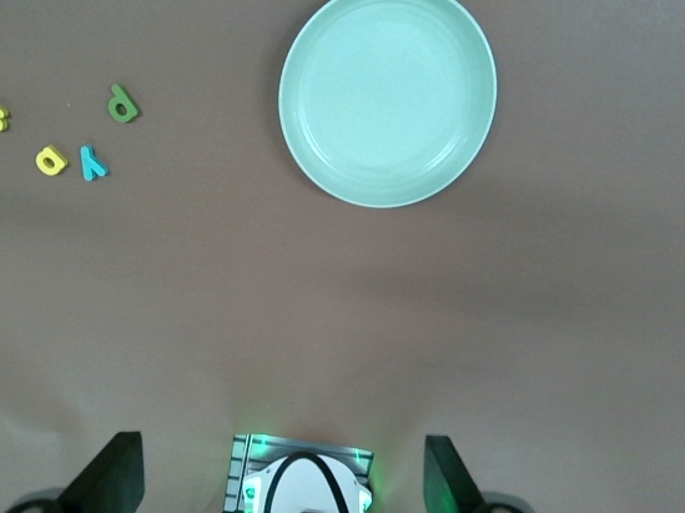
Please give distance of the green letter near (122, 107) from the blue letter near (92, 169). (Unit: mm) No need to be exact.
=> 70mm
